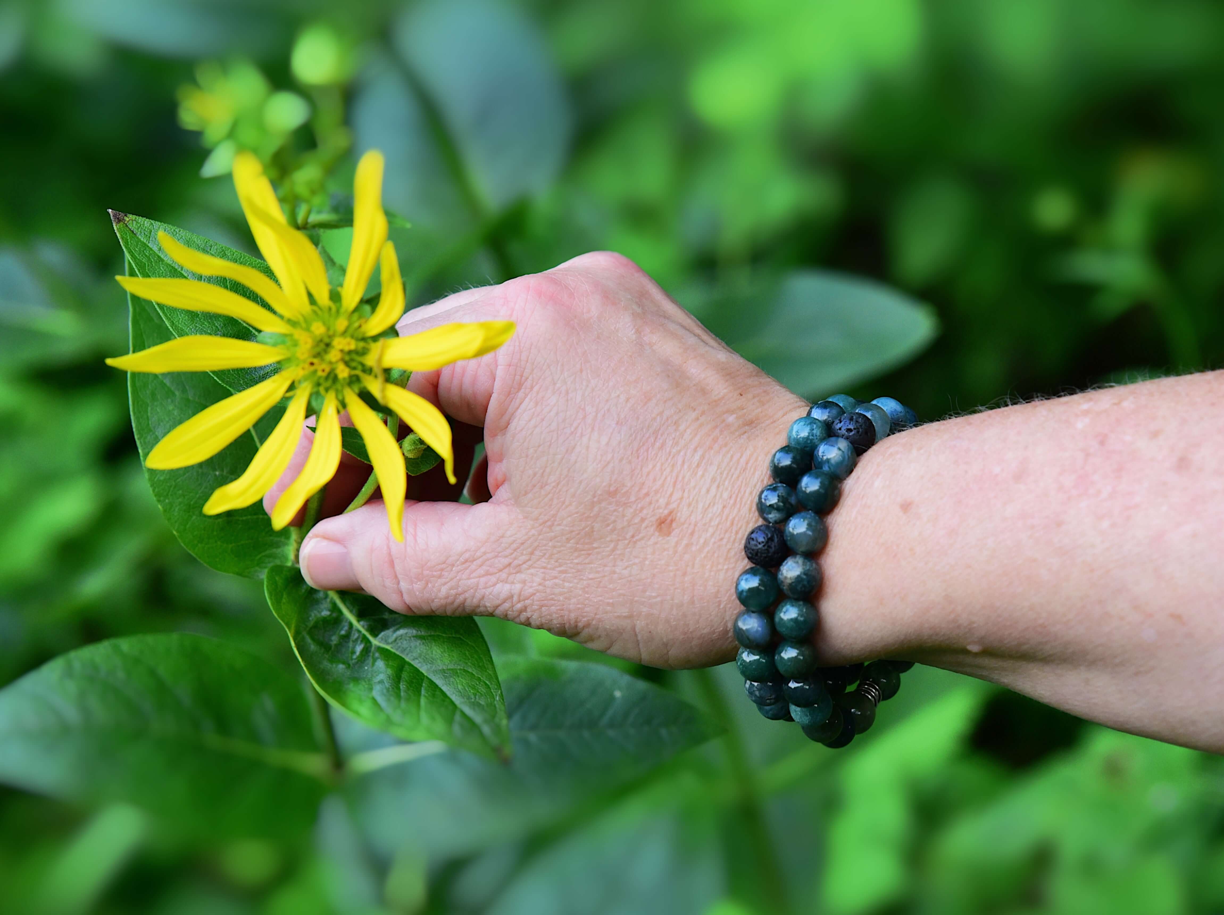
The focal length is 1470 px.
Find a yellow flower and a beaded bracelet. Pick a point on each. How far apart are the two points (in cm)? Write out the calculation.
Yellow flower: at (305, 350), depth: about 30.7 cm
Beaded bracelet: at (801, 576), depth: about 30.2 cm
Difference in the image plane: about 11.3 cm
Depth difference = 30.7 - 30.2 = 0.5 cm
Straight-line distance = sqrt(difference in the image plane^2 + depth difference^2) = sqrt(11.3^2 + 0.5^2) = 11.3 cm
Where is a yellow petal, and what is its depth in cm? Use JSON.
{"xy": [198, 355], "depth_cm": 29.9}
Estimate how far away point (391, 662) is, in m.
0.32
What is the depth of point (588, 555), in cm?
31.2
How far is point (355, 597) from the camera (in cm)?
32.7
